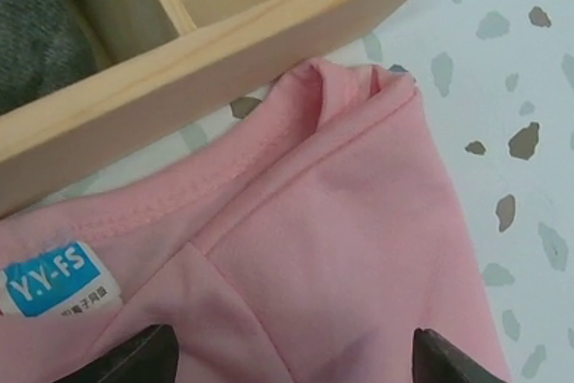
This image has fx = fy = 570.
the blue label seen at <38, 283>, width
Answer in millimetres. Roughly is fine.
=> 12 mm.
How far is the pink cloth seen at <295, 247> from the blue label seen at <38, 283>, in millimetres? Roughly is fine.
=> 64 mm.
